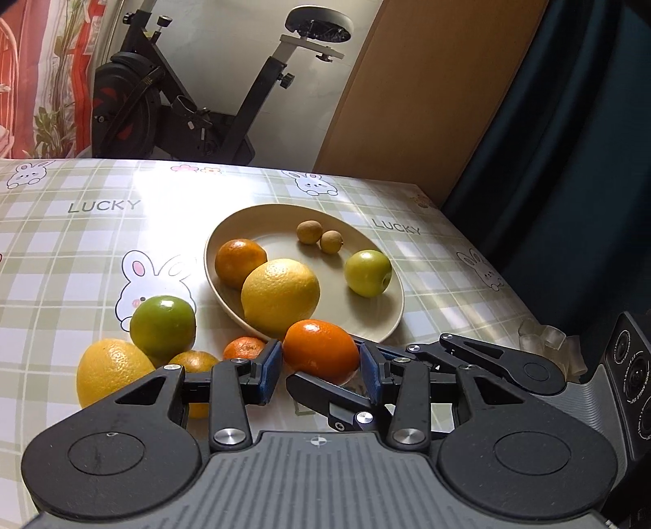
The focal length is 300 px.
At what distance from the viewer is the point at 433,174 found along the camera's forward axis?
2.061ft

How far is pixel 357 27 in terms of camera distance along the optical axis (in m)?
0.87

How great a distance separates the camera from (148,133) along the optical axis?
912 mm

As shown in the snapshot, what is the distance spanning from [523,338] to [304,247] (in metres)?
0.32

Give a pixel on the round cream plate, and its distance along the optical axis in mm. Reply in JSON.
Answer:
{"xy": [391, 322], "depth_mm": 268}

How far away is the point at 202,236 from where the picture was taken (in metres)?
0.30

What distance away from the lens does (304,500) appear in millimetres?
44

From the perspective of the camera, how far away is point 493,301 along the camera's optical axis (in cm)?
39.8

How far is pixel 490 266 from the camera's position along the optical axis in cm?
49.5

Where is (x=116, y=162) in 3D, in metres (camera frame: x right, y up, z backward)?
(-0.293, 0.162, -0.347)

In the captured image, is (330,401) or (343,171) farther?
(343,171)

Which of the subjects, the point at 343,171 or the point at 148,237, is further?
the point at 343,171

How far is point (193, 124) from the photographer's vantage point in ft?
2.38

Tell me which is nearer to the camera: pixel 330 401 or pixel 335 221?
pixel 330 401

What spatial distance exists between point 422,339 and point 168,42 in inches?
56.65

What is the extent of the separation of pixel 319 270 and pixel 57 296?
25.7 cm

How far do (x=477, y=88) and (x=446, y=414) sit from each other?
0.60 m

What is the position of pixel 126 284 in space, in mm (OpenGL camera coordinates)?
(-165, -8, -224)
